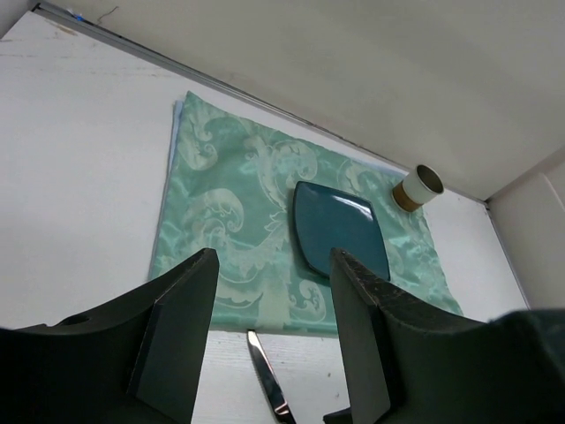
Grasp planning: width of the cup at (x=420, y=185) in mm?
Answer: The true width of the cup at (x=420, y=185) is 68 millimeters.
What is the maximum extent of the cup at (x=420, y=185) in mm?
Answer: End to end, the cup at (x=420, y=185) spans about 104 millimeters.
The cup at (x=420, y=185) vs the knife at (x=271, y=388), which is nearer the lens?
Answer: Of the cup at (x=420, y=185) and the knife at (x=271, y=388), the lower depth value goes to the knife.
